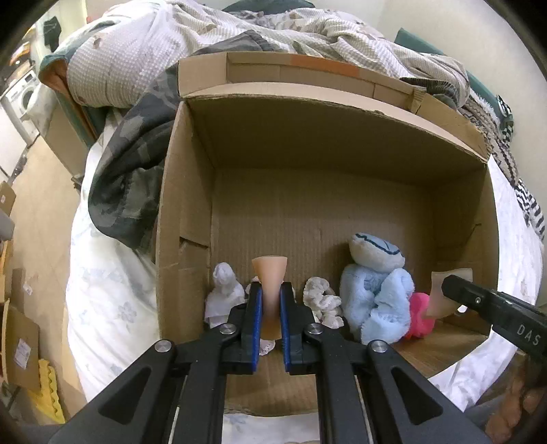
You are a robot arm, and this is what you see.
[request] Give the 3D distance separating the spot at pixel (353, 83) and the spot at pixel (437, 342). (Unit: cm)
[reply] Roughly 33.6 cm.
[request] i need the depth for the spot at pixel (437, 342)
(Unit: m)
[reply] Estimated at 0.137 m.
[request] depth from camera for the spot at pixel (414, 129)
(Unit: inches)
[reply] Looks like 4.5 in.
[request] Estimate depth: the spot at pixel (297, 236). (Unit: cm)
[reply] Estimated at 19.9 cm.
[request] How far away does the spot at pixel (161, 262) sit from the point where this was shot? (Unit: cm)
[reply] Close to 9.0 cm.
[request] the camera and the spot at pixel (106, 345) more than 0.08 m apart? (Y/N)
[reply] Y
